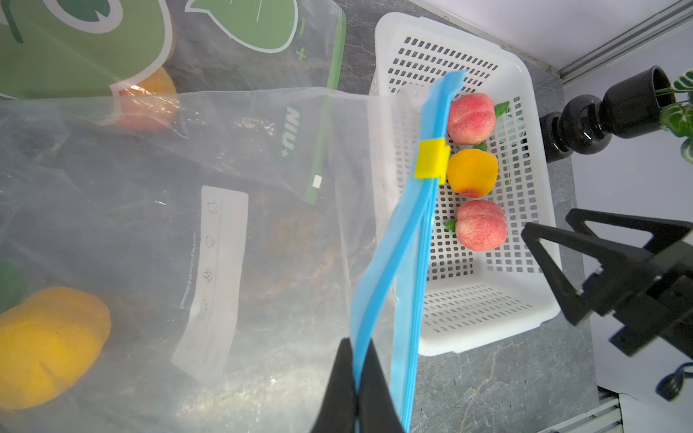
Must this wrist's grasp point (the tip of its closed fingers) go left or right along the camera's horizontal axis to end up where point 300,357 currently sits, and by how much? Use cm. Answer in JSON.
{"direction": "left", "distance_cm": 5.8}

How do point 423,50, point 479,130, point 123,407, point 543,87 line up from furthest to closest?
point 543,87 > point 479,130 > point 423,50 > point 123,407

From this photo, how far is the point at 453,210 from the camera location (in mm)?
397

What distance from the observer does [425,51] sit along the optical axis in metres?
0.315

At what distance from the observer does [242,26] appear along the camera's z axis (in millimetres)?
257

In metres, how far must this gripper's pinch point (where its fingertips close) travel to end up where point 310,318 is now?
0.220

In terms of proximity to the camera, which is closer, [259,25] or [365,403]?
[365,403]

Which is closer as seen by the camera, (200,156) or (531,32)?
(200,156)

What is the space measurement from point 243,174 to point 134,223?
0.114 metres

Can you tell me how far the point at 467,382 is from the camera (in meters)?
0.377

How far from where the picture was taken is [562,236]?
185 mm

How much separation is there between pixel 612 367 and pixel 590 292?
0.585 m

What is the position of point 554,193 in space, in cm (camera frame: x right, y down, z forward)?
(44.8, -4.1, 53.1)

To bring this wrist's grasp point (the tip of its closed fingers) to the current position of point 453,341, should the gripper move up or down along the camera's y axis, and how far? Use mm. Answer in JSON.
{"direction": "down", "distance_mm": 71}

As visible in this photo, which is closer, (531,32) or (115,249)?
(115,249)

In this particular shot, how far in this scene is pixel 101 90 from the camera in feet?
0.652

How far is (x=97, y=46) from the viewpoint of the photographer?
19.1 centimetres

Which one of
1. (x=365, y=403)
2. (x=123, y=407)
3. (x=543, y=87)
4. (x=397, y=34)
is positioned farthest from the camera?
(x=543, y=87)

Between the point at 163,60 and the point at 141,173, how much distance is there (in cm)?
10.9

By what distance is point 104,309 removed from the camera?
0.742ft

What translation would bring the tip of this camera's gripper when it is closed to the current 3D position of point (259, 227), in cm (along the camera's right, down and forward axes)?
(-10.7, -3.5, 19.3)

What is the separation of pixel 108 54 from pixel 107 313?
0.212 metres

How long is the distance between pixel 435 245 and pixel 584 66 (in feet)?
2.020

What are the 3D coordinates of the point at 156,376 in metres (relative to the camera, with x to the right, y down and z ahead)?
(-0.187, 0.148, 0.235)

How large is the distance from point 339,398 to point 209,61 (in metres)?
0.350

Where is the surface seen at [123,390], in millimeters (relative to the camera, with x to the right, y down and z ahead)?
(-210, 154, 225)

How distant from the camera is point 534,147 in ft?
1.135
